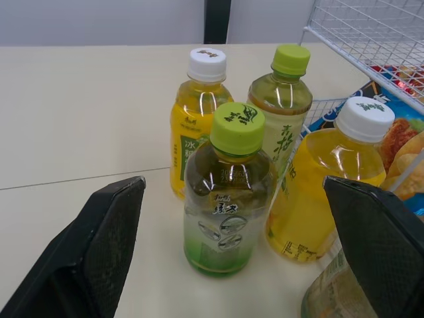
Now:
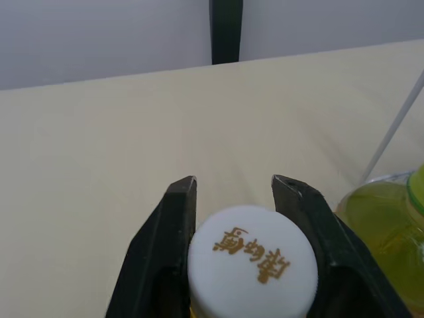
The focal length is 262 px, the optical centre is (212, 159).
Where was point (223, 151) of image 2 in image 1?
hidden
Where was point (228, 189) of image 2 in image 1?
hidden
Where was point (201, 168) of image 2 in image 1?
hidden
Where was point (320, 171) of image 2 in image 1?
hidden
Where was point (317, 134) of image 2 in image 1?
hidden
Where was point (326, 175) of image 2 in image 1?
hidden
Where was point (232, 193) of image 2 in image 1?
hidden
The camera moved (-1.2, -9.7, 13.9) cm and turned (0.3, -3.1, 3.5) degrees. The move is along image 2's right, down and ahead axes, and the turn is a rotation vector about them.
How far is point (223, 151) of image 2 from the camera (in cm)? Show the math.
Same point in image 1: hidden, so can't triangulate
Depth ≈ 30.7 cm
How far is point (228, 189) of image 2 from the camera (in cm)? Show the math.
Same point in image 1: hidden, so can't triangulate
Depth ≈ 26.6 cm
